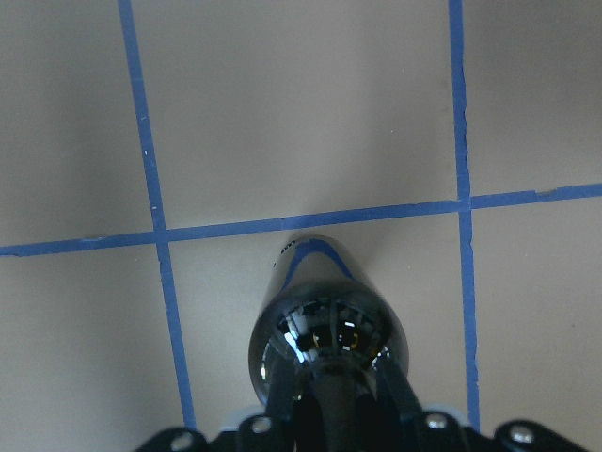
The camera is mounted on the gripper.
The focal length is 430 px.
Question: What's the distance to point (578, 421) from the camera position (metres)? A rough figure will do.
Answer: 0.36 metres

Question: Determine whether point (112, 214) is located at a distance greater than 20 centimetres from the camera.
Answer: Yep

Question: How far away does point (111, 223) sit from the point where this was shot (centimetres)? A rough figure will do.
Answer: 35 centimetres

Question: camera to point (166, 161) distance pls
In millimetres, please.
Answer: 342 millimetres

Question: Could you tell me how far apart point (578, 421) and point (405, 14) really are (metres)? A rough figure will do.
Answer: 0.36 metres

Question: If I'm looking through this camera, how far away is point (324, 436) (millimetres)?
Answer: 125 millimetres

